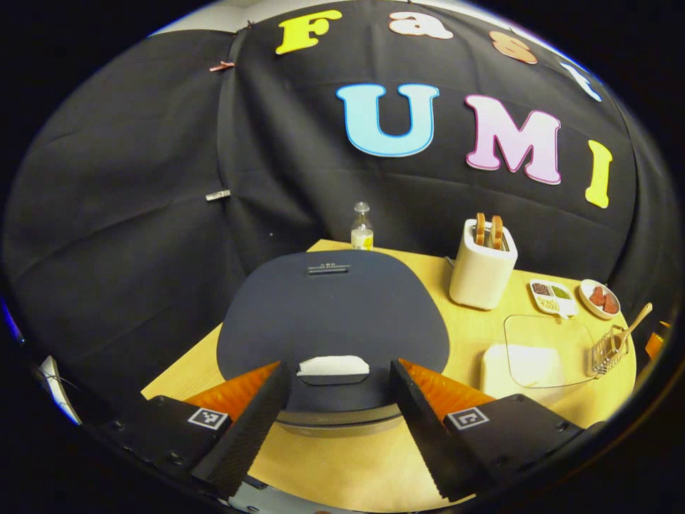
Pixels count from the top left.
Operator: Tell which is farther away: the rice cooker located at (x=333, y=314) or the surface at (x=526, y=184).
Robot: surface at (x=526, y=184)
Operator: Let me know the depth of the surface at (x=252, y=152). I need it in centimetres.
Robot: 77.5
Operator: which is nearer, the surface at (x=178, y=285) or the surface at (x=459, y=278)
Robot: surface at (x=459, y=278)
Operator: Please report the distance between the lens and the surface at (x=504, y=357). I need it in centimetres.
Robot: 29.6
